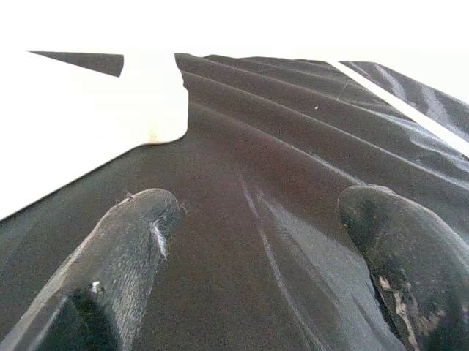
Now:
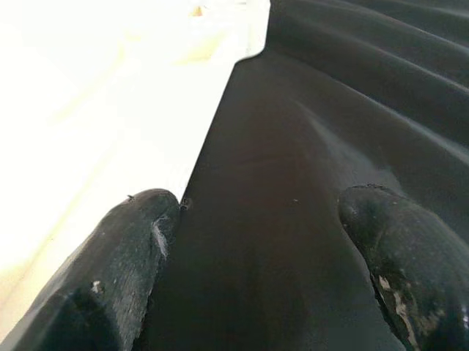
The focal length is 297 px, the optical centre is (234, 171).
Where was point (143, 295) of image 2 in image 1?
on the gripper
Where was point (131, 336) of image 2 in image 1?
on the gripper
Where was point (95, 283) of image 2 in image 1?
on the gripper
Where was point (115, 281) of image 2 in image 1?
on the gripper
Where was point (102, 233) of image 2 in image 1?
on the gripper
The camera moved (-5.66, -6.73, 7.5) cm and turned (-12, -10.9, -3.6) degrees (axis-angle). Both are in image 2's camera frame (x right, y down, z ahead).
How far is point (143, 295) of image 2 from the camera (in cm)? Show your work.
Match in image 1: it moves with the camera, so can't triangulate
Depth by eye ≈ 7.1 cm
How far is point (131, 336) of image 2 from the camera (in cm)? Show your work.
Match in image 1: it moves with the camera, so can't triangulate
Depth by eye ≈ 6.5 cm
